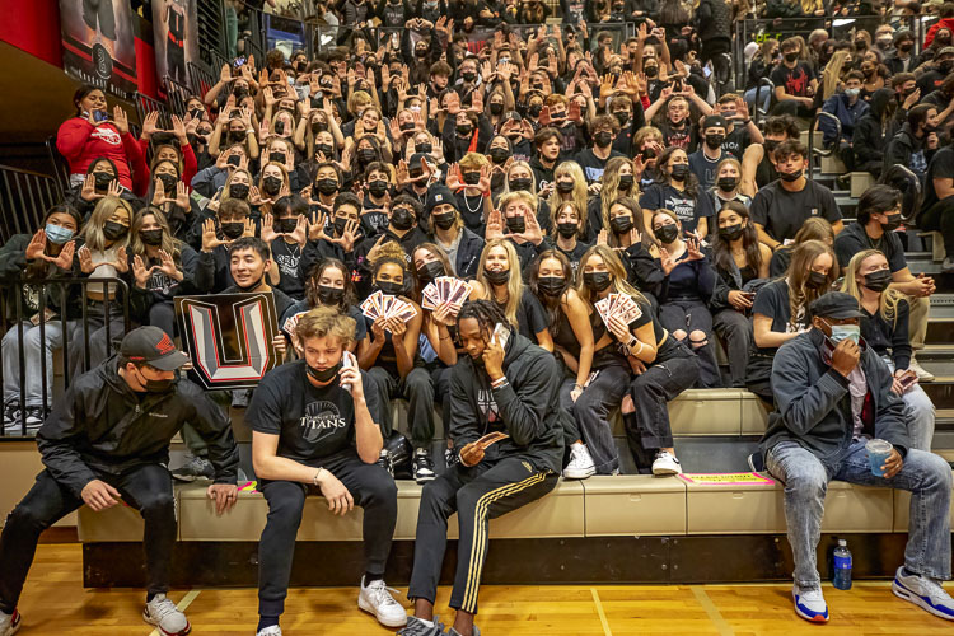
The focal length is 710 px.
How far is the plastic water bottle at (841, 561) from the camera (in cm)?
333.6
